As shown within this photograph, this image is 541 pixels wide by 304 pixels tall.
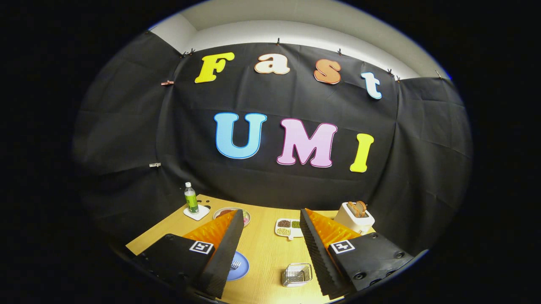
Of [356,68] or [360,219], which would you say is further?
[356,68]

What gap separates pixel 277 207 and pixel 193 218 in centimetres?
54.3

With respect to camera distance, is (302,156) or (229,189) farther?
(229,189)

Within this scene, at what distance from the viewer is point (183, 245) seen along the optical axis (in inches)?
2.14

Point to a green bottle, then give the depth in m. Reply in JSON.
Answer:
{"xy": [191, 198], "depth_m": 0.629}

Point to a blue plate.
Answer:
(239, 266)

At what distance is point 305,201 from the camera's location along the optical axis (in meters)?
0.861

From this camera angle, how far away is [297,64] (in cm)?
71.0

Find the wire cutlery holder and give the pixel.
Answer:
(297, 274)

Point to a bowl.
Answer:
[224,213]

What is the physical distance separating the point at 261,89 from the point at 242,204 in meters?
0.872

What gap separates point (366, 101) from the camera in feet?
2.378

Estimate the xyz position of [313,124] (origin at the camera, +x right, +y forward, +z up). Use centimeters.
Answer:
(23.7, 77.5, 22.3)

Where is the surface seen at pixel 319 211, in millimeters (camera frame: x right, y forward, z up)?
(297, 804, -400)

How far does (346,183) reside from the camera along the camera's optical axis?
827 millimetres

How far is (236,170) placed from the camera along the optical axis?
85.8 centimetres

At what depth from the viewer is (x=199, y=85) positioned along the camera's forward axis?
77.0 cm

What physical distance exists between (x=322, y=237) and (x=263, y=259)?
1.629 feet

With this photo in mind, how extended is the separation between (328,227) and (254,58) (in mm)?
1071

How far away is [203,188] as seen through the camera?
36.91 inches

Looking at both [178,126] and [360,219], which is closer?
[360,219]
